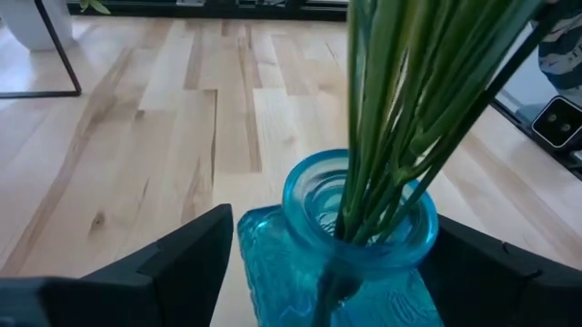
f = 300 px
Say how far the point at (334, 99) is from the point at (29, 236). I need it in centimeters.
They're about 34.6cm apart.
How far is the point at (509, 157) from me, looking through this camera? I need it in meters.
Depth: 0.347m.
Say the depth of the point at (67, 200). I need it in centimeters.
Looks like 24.5cm.
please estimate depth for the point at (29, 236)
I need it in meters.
It's about 0.218m away.
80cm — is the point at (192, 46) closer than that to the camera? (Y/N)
Y
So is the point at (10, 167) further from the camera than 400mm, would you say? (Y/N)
N
